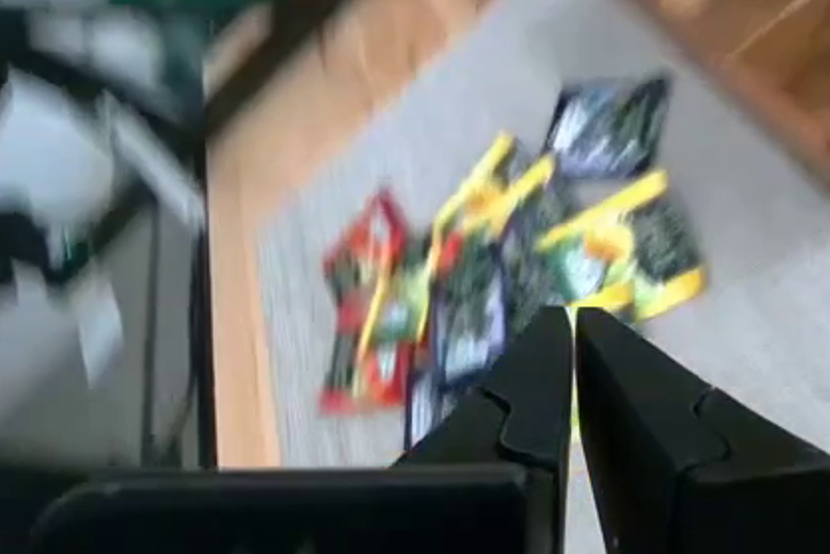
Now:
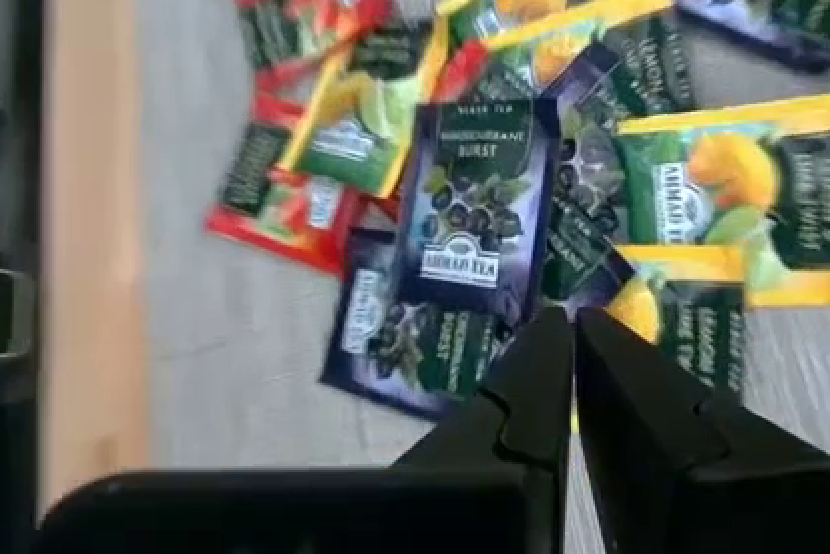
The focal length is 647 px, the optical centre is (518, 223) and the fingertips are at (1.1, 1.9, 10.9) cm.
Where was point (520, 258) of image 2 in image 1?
[498, 337]
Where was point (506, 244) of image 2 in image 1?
[488, 333]
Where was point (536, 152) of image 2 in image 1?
[494, 276]
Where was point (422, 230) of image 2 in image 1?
[443, 349]
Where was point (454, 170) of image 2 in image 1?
[454, 304]
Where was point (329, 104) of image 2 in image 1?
[381, 301]
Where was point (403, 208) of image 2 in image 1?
[431, 341]
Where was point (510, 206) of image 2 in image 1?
[486, 309]
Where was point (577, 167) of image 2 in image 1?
[521, 283]
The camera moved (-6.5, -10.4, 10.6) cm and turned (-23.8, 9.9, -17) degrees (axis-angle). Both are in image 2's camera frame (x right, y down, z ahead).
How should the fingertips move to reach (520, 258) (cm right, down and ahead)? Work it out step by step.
In image 1: (498, 337)
Lens distortion: small
Corrected for the turn = (498, 337) rotated by (23.8, -9.9, 17) degrees = (390, 38)
Disparity in y = 38 - 258 = -220 px
Pixels from centre = 38 - 223 = -185 px
Depth = (focal length * move down - pixels from centre * move ahead) / disparity = (647 * (-10.4) - (-185) * 10.6) / (-220) = (-6728.8 - (-1961)) / (-220) = -4767.8 / (-220) = 21.7 cm
Right of the camera = (x - centre x) * depth / focal length = (520 - 518) * 21.7 / 647 = 0.1 cm
Down from the camera = (y - centre y) * depth / focal length = (258 - 223) * 21.7 / 647 = 1.2 cm
From the fingertips = (right, down, depth) - fingertips = (0.1, 1.2, 21.7) - (1.1, 1.9, 10.9) = (-1.0, -0.7, 10.8) cm
Between the fingers? no
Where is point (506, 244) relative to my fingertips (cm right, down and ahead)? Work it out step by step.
In image 1: (488, 333)
Lens distortion: small
Corrected for the turn = (488, 333) rotated by (23.8, -9.9, 17) degrees = (381, 31)
Disparity in y = 31 - 244 = -213 px
Pixels from centre = 31 - 223 = -192 px
Depth = (focal length * move down - pixels from centre * move ahead) / disparity = (647 * (-10.4) - (-192) * 10.6) / (-213) = (-6728.8 - (-2035.2)) / (-213) = -4693.6 / (-213) = 22.0 cm
Right of the camera = (x - centre x) * depth / focal length = (506 - 518) * 22.0 / 647 = -0.4 cm
Down from the camera = (y - centre y) * depth / focal length = (244 - 223) * 22.0 / 647 = 0.7 cm
From the fingertips = (right, down, depth) - fingertips = (-0.4, 0.7, 22.0) - (1.1, 1.9, 10.9) = (-1.5, -1.2, 11.1) cm
Between the fingers? no
